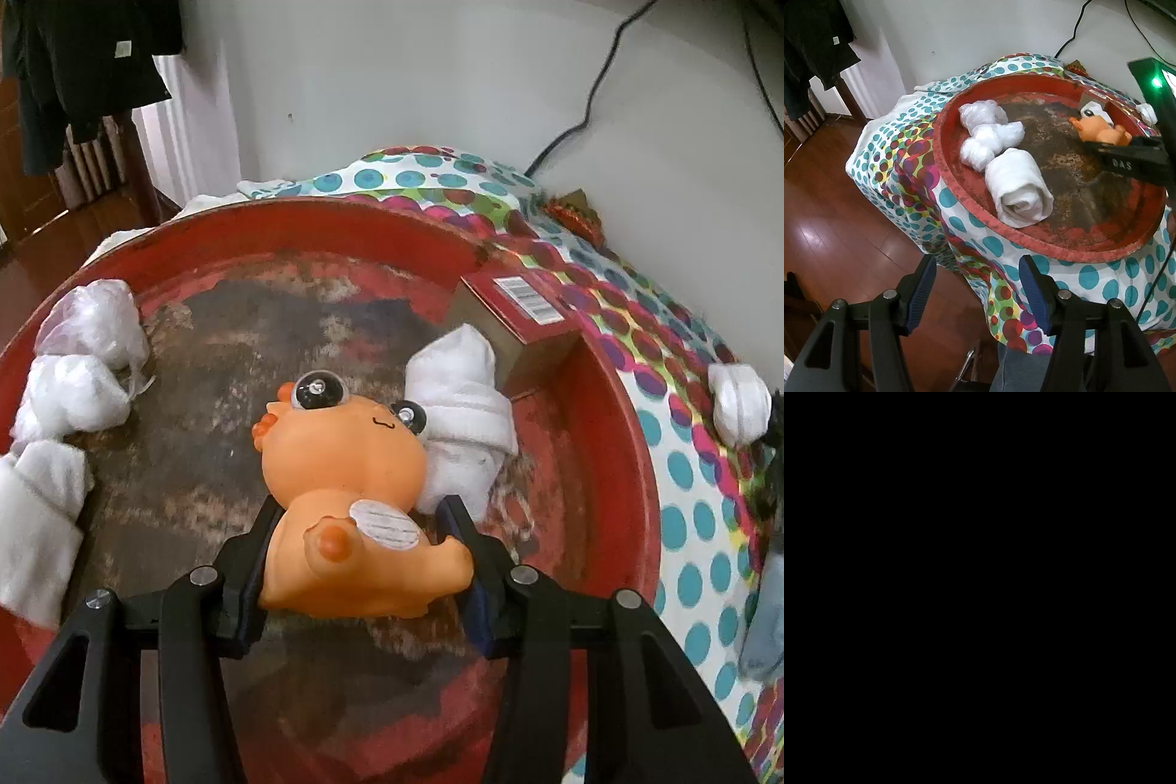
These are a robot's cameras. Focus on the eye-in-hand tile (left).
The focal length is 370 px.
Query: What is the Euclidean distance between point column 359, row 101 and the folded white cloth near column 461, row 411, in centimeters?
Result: Best guess: 49.6 cm.
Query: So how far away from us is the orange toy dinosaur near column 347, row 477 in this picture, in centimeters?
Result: Depth: 9.3 cm.
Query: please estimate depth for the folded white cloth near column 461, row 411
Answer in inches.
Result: Estimated at 4.7 in.
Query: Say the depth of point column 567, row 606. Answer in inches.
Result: About 2.5 in from the camera.
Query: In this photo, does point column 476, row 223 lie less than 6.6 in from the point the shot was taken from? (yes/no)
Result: no
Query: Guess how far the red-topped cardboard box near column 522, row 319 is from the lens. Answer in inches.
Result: It's roughly 5.6 in from the lens.
